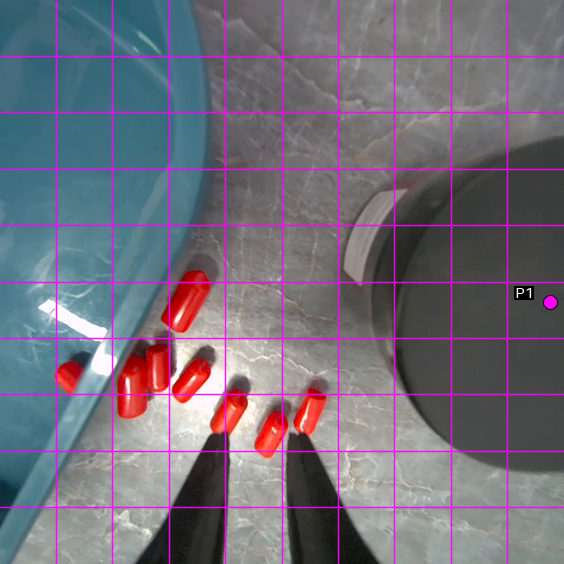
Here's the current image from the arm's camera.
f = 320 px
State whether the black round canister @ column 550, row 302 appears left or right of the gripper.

Right.

